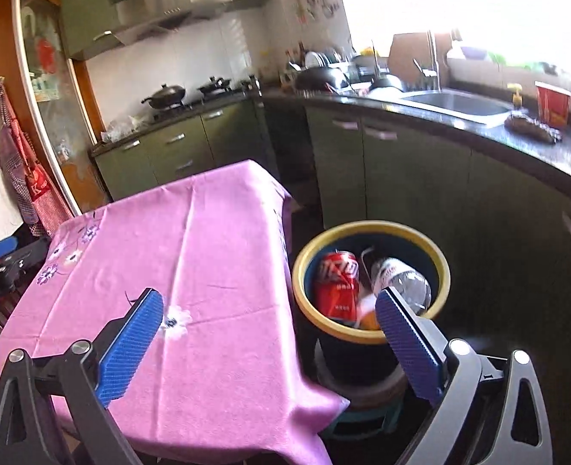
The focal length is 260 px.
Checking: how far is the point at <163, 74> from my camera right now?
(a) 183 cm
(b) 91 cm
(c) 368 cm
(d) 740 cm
a
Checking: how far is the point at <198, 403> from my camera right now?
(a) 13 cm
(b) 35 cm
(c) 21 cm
c
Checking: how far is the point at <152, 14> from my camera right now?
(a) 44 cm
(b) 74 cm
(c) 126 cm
c
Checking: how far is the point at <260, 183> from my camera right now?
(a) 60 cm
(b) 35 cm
a
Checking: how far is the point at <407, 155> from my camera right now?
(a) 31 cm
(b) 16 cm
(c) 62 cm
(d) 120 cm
c
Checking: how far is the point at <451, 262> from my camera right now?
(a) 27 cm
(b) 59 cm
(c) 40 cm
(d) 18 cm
b
